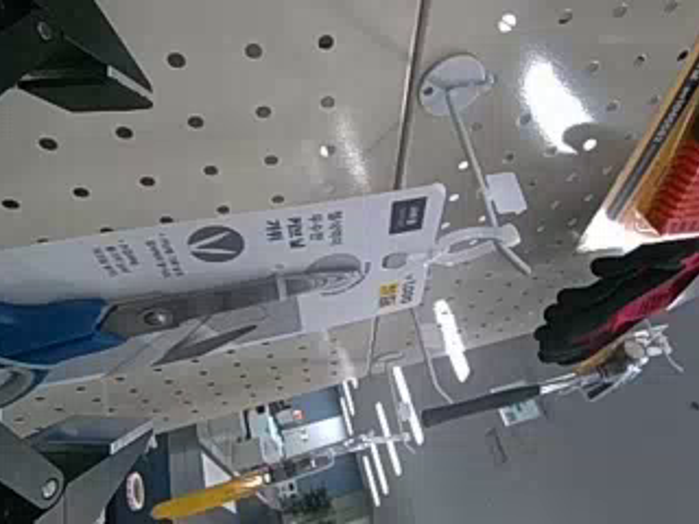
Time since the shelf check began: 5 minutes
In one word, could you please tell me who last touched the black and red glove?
Unknown
Distance of the surface at [282, 372] from camera < 25 inches? Answer in JSON.
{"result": true}
Answer this for the image: the surface at [344, 180] closer to the camera than the scissors at [195, 306]? Answer in JSON.
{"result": false}
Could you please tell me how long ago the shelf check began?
5 minutes ago
If I'm looking through this camera, how far away is the surface at [693, 330]? In inches, please. Answer in JSON.
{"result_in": 62}
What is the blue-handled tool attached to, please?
A white card
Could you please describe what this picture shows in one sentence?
A sideways view of a store display shows blue-handled scissors on a white card hanging from a pegboard hook, with other tools and a black and red glove nearby.
